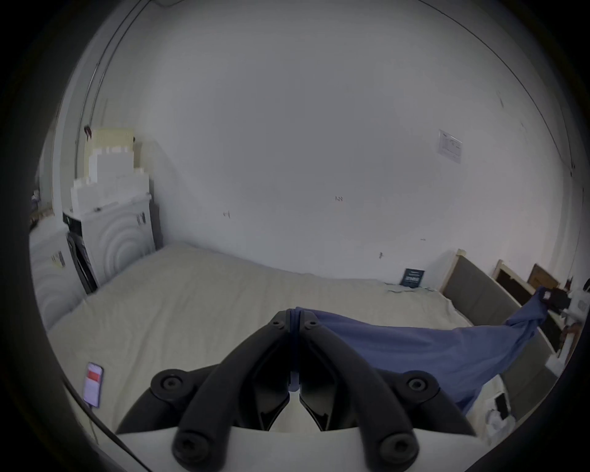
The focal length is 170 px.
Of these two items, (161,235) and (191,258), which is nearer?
(191,258)

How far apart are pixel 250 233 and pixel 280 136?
588mm

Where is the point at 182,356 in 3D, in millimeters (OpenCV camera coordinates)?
(-369, 392, 398)

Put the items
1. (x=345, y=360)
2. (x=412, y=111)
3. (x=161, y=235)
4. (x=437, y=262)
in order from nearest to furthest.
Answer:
(x=345, y=360)
(x=412, y=111)
(x=437, y=262)
(x=161, y=235)

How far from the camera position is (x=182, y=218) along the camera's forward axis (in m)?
1.069

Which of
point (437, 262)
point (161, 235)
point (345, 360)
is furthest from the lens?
point (161, 235)

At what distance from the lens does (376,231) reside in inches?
37.48

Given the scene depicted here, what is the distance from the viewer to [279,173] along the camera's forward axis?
90.6cm

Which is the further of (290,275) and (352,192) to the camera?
(290,275)

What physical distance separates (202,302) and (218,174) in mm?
722

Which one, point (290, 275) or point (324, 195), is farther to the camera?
point (290, 275)

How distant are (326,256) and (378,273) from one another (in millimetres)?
371

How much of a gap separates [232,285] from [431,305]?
1.143 metres

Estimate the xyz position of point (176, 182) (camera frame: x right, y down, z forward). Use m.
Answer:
(-0.822, -0.376, 0.981)

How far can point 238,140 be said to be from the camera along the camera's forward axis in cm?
85.8

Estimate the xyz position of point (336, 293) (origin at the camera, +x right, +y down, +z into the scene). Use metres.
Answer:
(0.216, 0.302, 0.889)

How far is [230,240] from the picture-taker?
1.076m

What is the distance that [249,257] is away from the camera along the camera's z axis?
1102 mm

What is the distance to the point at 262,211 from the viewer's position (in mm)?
990

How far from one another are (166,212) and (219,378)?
4.637 ft

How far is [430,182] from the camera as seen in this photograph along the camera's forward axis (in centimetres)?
80.6

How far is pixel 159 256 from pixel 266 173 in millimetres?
833

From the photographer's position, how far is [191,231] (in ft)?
3.583
